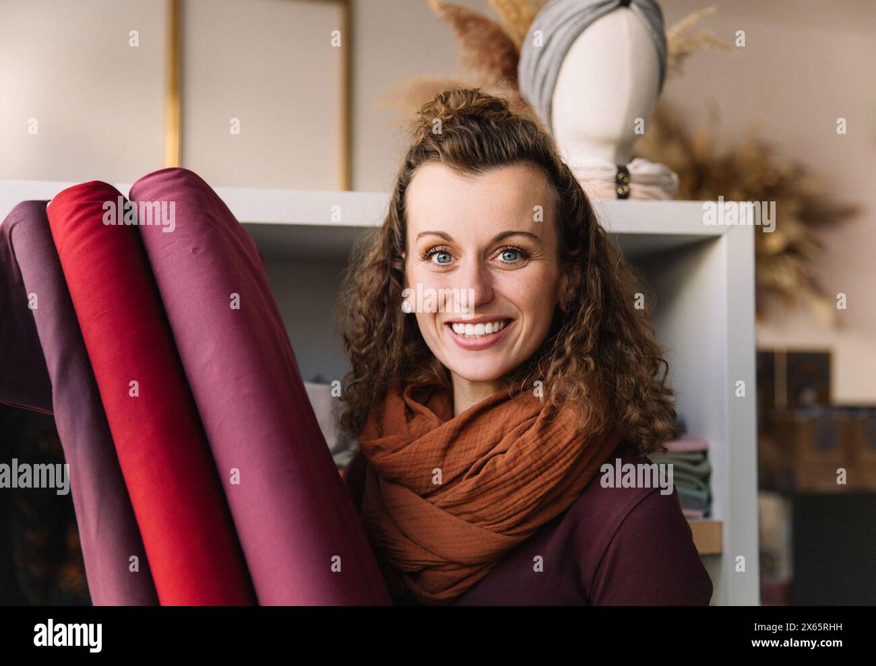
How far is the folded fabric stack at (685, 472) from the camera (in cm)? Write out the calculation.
Opposite edges: (667, 443), (710, 515)
Real span: about 9.7 cm
Apparent span = sqrt((710 - 667)^2 + (515 - 443)^2) = 84 px
Focal length: about 720 px
Distance from the camera = focal length * real span / apparent span = 720 * 9.7 / 84 = 83.1 cm
